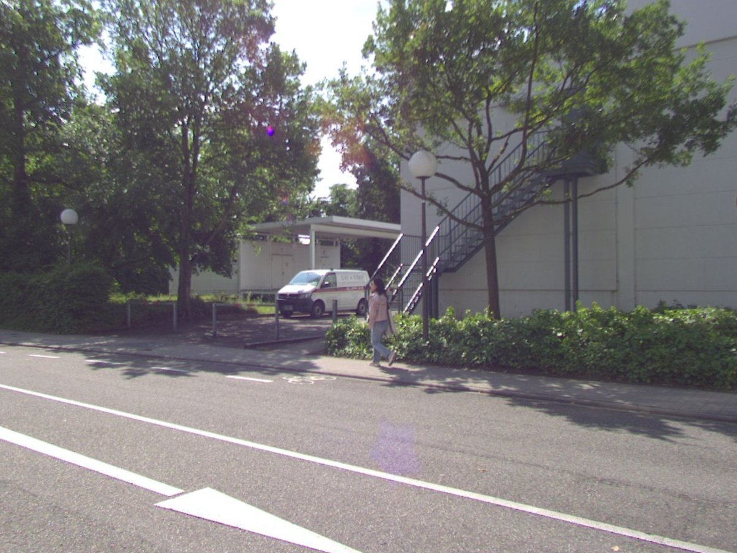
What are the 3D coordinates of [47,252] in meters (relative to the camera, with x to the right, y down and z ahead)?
(-12.60, -0.91, 22.88)

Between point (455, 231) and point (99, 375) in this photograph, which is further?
point (455, 231)

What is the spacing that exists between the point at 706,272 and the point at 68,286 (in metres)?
17.2

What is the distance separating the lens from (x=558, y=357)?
10.4 meters

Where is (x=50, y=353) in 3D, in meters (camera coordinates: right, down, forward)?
(-7.60, 1.79, 13.96)

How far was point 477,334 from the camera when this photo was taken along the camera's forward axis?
11.5m

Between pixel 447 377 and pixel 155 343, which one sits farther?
pixel 155 343

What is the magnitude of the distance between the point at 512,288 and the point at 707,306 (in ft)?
18.7

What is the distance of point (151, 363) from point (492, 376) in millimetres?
6720

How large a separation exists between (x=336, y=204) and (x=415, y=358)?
159ft

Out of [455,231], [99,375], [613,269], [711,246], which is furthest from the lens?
[455,231]

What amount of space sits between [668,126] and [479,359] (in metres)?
5.11

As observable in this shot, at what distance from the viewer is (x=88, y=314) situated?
18358mm

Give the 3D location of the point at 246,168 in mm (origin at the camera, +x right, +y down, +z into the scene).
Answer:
(-4188, -3603, 20725)

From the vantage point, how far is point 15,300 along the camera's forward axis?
20104 millimetres

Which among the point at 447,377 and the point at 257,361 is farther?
the point at 257,361

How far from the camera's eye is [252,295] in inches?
1417

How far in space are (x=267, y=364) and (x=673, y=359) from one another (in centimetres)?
680

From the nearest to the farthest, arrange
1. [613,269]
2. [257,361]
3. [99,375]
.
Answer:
[99,375] < [257,361] < [613,269]

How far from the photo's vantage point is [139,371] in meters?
11.0

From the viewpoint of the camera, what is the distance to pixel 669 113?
39.4 feet

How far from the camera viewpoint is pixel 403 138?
48.3 ft

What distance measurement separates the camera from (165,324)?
20.7 metres
